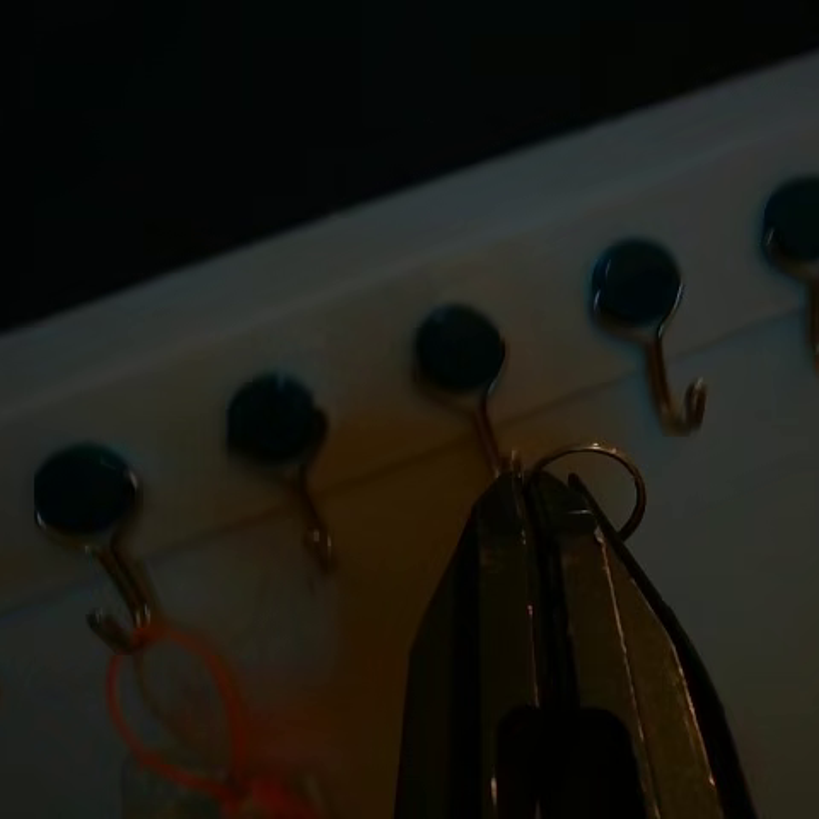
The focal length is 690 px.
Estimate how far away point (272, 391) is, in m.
0.141
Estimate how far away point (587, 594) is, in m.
0.078
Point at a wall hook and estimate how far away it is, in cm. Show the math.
Location: (635, 273)
Endpoints: (624, 240), (667, 432)
Size in pixels = sqrt((667 - 624)**2 + (432 - 240)**2) = 197 px
Actual size ~ 4.2 cm
Depth = focal length * actual size / size in pixels = 690 * 4.2 / 197 = 14.7 cm
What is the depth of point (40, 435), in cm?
13.9
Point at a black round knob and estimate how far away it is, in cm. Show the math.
Location: (458, 342)
Endpoints: (415, 349), (504, 349)
Size in pixels = 504 - 415 = 89 px
Actual size ~ 1.8 cm
Depth = focal length * actual size / size in pixels = 690 * 1.8 / 89 = 14.0 cm
